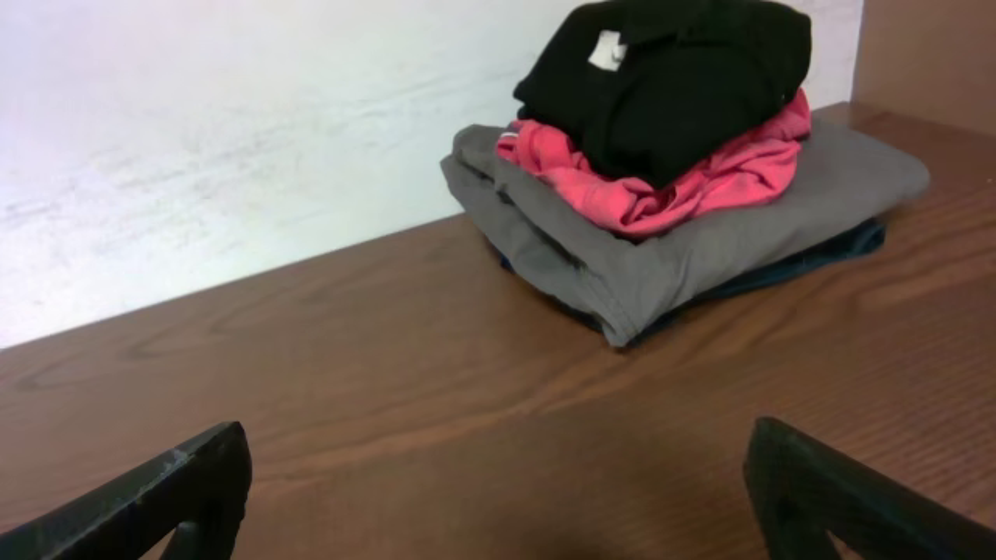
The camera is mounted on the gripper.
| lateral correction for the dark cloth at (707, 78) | right |
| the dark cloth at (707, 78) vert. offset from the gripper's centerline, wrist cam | up by 54 mm |
